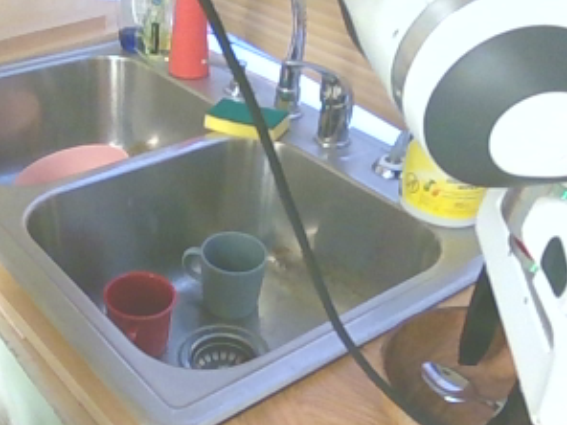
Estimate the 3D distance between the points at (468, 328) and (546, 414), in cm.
16.4
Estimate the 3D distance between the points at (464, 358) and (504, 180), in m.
0.271
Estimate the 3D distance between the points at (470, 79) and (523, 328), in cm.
19.6
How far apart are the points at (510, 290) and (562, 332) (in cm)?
9.4
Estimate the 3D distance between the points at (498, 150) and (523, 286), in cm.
15.8
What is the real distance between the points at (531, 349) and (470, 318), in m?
0.128
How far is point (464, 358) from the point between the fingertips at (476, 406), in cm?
4.1
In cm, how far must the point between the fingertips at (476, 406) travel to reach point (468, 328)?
5.9
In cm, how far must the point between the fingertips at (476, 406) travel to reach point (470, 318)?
6.6
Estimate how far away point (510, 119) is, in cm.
33.4
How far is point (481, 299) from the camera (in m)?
0.557
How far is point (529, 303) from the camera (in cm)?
45.9
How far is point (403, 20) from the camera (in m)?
0.379
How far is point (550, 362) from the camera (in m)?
0.422
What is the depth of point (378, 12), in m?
0.404
